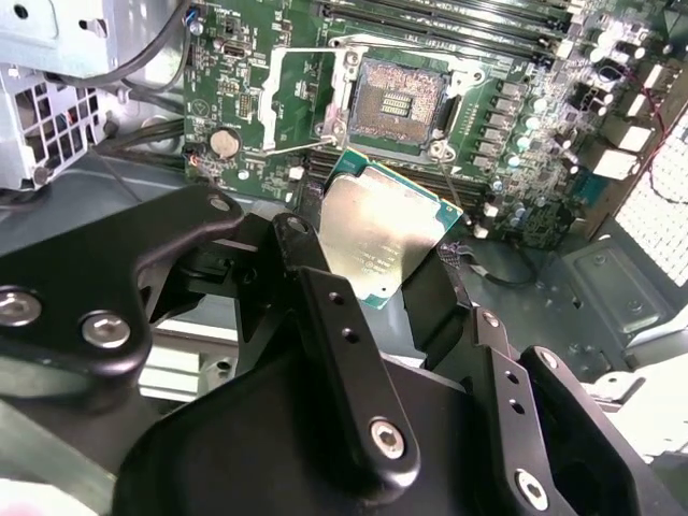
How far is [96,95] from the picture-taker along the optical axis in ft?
0.96

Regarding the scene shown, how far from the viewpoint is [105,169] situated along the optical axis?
31.6cm

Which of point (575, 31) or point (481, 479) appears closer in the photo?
point (481, 479)

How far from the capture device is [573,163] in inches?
11.89

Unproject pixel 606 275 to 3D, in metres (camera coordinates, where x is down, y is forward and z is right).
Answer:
(0.013, 0.269, 0.168)

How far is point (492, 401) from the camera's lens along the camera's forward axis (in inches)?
3.34

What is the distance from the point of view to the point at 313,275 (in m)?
0.09

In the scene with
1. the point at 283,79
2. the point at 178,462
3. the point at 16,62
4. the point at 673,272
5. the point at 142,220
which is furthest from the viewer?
the point at 283,79

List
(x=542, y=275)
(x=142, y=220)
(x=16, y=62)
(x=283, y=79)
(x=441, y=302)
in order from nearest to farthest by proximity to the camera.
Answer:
(x=142, y=220), (x=441, y=302), (x=16, y=62), (x=283, y=79), (x=542, y=275)

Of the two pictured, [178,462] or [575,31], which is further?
[575,31]

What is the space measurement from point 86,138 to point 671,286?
381 mm

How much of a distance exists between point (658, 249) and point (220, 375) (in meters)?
0.39

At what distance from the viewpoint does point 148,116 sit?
316 mm

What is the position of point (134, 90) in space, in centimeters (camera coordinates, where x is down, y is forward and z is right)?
(-11.8, 30.2, -14.9)

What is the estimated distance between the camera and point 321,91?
28.5cm

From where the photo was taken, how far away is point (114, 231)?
0.263 ft

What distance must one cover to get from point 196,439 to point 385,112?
0.27 metres

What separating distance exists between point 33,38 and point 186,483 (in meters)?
0.23

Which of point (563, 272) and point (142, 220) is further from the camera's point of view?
point (563, 272)

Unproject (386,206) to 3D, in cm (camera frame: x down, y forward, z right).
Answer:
(-1.6, 14.0, 1.4)

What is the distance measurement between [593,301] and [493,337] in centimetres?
19.0

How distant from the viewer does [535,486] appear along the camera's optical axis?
69 millimetres
